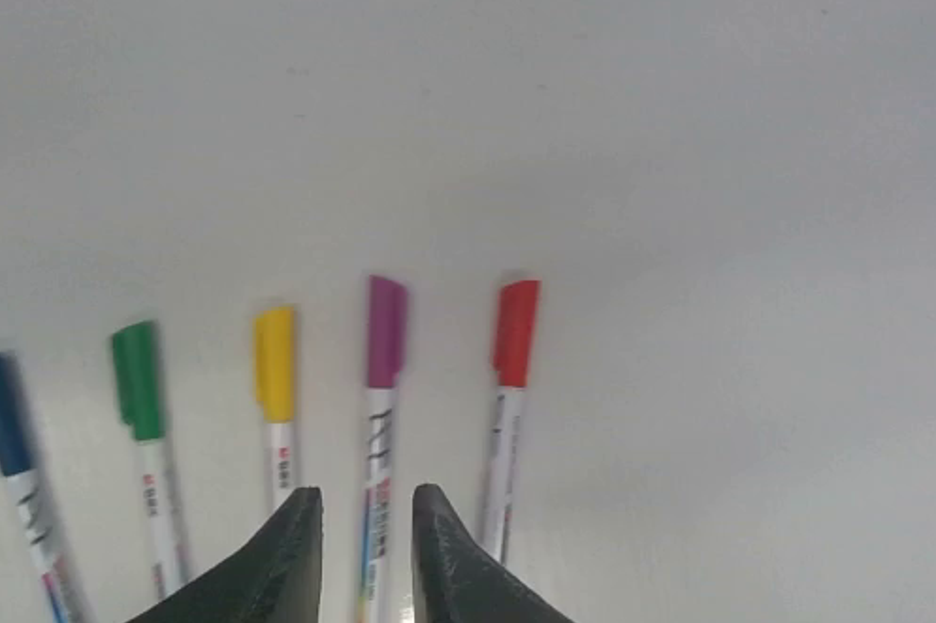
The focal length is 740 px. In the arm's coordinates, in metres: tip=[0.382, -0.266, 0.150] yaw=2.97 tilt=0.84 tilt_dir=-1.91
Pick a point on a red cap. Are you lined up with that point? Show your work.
Red cap: pixel (518, 296)
Where the gripper would land if lowered straight down: (319, 440)
Offset right in the image ≈ 0.075 m
Offset up in the image ≈ 0.056 m
Image right, in the arm's axes = (cos(yaw), sin(yaw)) = (cos(2.97), sin(2.97)) = (-0.985, 0.171)
Image up, in the arm's axes = (-sin(yaw), cos(yaw)) = (-0.171, -0.985)
Move = offset right × image right + offset up × image up = 0.075 × (-0.985, 0.171) + 0.056 × (-0.171, -0.985) = (-0.083, -0.042) m
Target = tip + move = (0.382, -0.266) + (-0.083, -0.042) = (0.299, -0.308) m
Distance to move = √((-0.083)² + (-0.042)²) = 0.093 m
Lined up (within 0.02 m)? 0.093 ≥ 0.02, so no
